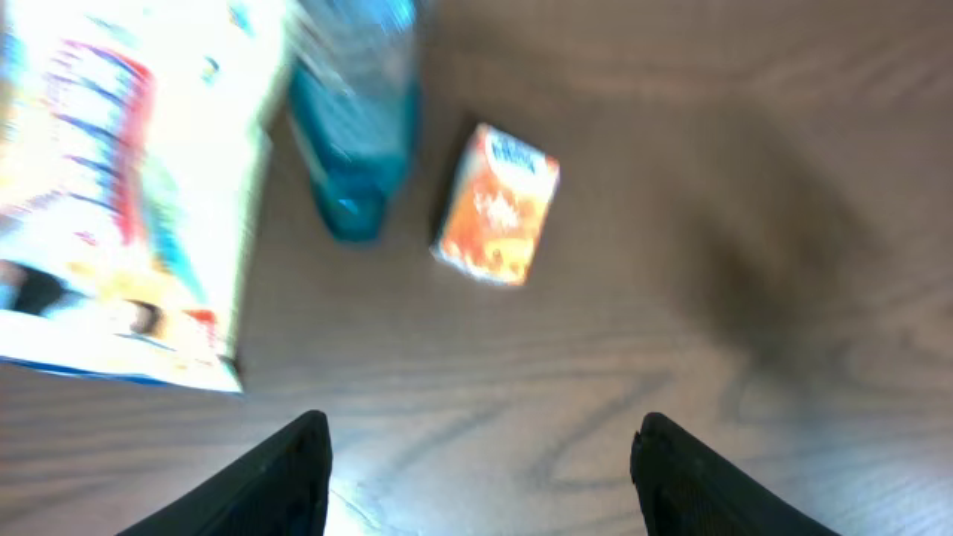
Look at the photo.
**Question:** Distance from the end of the fingers to the orange-and-white snack packet, please. Measure in mm. Digits only.
**Answer:** 196

**Question:** Advance the TCP 50 mm along its approach direction: would it remain short of the bottle?
**Answer:** Yes

**Question:** how much sideways and how much vertical for the gripper to target the bottle
Measure in mm. Digits only. Count right and down as positive.
**Answer:** [-36, -57]

